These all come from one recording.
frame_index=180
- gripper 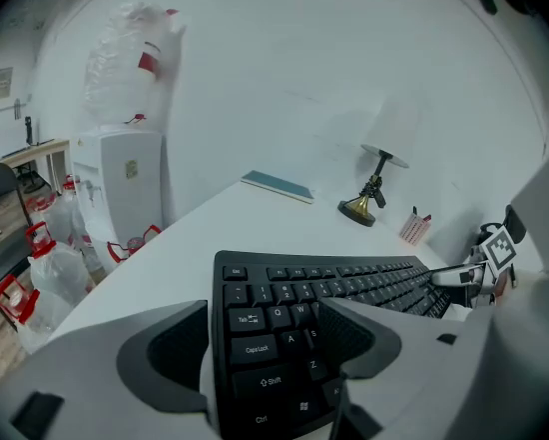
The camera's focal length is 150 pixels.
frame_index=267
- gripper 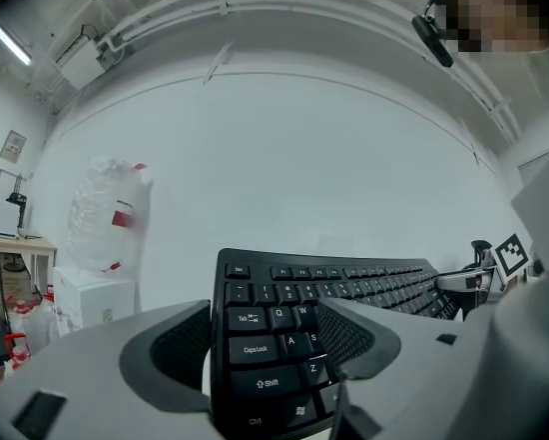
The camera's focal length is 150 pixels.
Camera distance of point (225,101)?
The depth of point (225,101) is 726mm.
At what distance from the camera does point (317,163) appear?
The image puts point (317,163) at a depth of 650mm.
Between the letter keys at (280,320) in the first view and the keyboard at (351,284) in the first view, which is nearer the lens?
Weighing the keyboard at (351,284) in the first view against the letter keys at (280,320) in the first view for camera distance, the nearer is the letter keys.
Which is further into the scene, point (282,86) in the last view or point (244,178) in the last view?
Between point (282,86) in the last view and point (244,178) in the last view, the object deeper in the scene is point (282,86) in the last view.
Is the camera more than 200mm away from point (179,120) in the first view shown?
Yes
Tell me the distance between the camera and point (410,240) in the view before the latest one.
The depth at point (410,240) in the view before the latest one is 433mm.
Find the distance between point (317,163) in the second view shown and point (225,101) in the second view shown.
The straight-line distance between point (317,163) in the second view shown and point (225,101) in the second view shown is 651mm.
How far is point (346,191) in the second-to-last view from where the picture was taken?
From the look of it, point (346,191) in the second-to-last view is 531mm from the camera.
